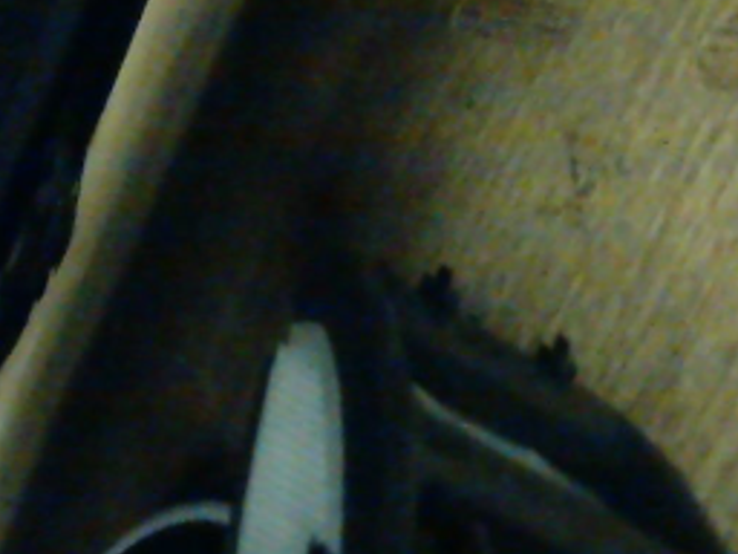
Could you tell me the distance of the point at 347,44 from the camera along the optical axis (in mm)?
156

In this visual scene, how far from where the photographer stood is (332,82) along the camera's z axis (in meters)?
0.156

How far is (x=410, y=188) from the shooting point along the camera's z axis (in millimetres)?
123

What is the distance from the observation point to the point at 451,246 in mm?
111
